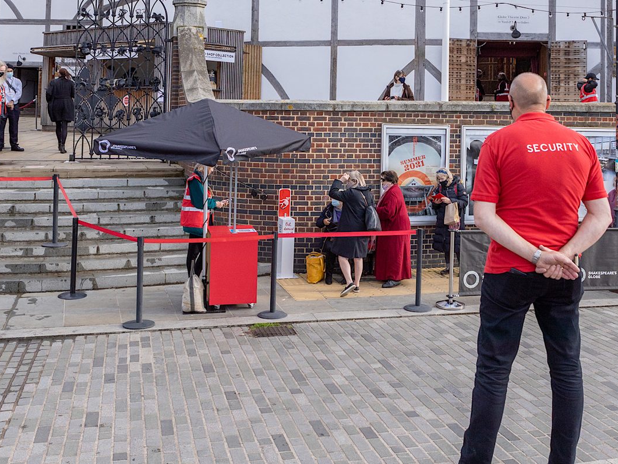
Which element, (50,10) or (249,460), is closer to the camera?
(249,460)

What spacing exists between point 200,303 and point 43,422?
3.52 metres

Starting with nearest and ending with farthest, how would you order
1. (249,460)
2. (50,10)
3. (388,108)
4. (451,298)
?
(249,460), (451,298), (388,108), (50,10)

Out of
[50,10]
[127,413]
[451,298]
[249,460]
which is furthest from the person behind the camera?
[50,10]

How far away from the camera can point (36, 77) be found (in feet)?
77.7

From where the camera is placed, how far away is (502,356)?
4.01 metres

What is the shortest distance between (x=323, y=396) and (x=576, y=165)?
2.94m

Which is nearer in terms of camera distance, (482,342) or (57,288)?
(482,342)

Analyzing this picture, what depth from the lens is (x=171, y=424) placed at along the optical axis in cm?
566

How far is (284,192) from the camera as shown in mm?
11784

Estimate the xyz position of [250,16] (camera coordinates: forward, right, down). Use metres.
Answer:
(18.93, -1.23, -4.60)

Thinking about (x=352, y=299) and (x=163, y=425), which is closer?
(x=163, y=425)

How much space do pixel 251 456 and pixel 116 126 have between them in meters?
11.3

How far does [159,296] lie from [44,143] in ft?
28.1

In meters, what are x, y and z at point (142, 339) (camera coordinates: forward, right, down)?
(8.12, -1.50, 0.97)

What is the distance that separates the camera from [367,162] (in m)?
12.2

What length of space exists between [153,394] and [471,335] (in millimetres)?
3258

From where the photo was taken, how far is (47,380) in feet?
22.2

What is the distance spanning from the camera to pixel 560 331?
4.01m

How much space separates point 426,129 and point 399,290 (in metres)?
2.66

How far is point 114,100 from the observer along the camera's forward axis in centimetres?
1709

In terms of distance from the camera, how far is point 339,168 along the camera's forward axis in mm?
12115

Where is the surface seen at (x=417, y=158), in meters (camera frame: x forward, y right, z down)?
(12.23, 1.53, -1.02)
